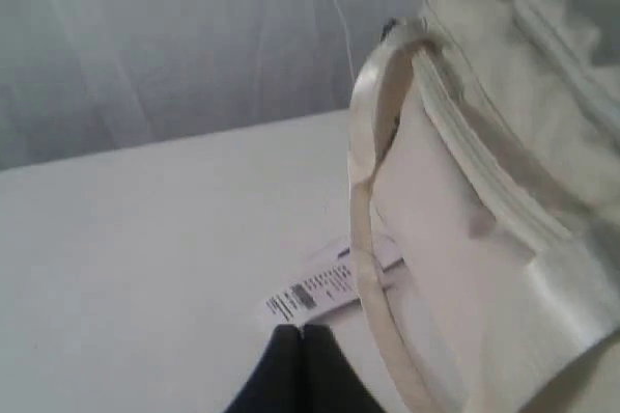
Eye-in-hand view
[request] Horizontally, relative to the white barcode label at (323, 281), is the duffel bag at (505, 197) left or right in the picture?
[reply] right
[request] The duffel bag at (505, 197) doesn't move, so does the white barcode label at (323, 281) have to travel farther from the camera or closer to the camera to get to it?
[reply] closer
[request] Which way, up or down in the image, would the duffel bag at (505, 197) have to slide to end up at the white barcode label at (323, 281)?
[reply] down
